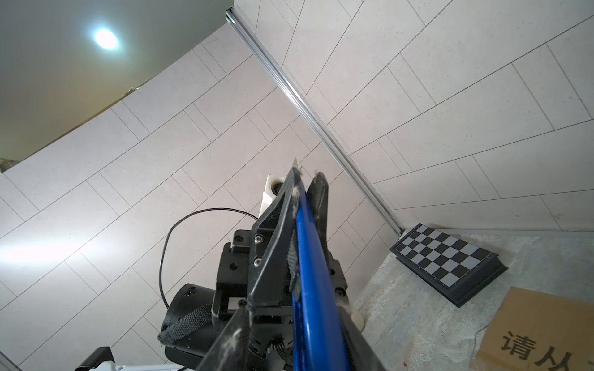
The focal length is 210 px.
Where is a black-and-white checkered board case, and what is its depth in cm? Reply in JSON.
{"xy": [454, 266], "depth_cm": 47.0}
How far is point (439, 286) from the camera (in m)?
0.462
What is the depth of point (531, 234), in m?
0.454
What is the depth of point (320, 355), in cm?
6.3
